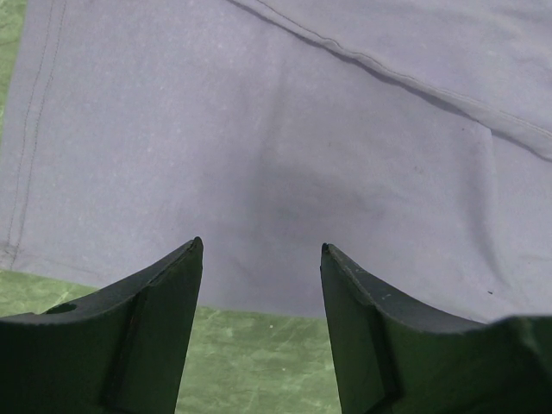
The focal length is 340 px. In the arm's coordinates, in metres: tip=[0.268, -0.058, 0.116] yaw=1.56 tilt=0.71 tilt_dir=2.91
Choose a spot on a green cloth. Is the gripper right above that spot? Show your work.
Green cloth: at (252, 362)
Going straight down, the gripper lands at: (241, 205)
Gap right in the picture: about 0.008 m
Gap up in the picture: about -0.137 m
Picture right, in the arm's axes = (cos(yaw), sin(yaw)) = (cos(1.56), sin(1.56)) = (0.011, 1.000)
Picture up, in the arm's axes = (-sin(yaw), cos(yaw)) = (-1.000, 0.011)
Move = gap right * picture right + gap up * picture up = 0.008 * (0.011, 1.000) + (-0.137) * (-1.000, 0.011) = (0.137, 0.006) m
Goal = tip + move = (0.268, -0.058) + (0.137, 0.006) = (0.405, -0.052) m
Length of the move = sqrt(0.137^2 + 0.006^2) = 0.137 m
Lined up (within 0.02 m)? 0.137 >= 0.02, so no
